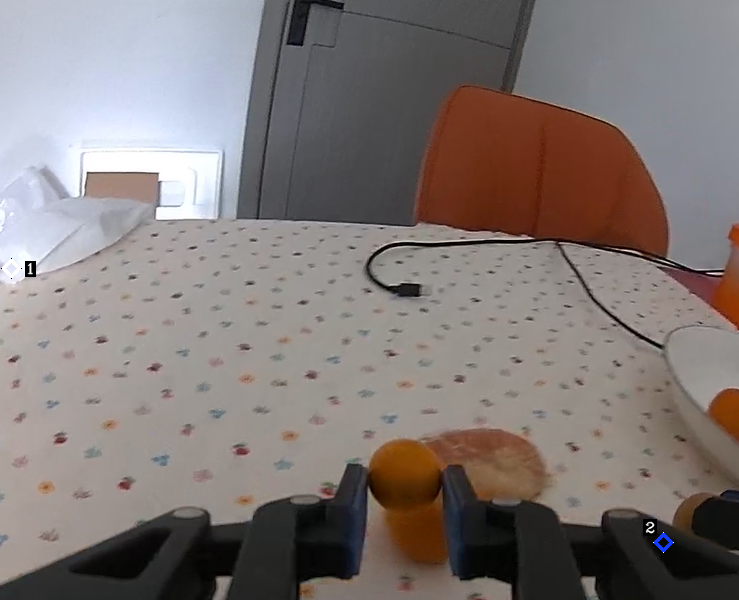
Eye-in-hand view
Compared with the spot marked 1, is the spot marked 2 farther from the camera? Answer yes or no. no
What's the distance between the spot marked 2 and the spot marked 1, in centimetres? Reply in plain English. The segment joining the spot marked 2 and the spot marked 1 has a length of 40.7 cm.
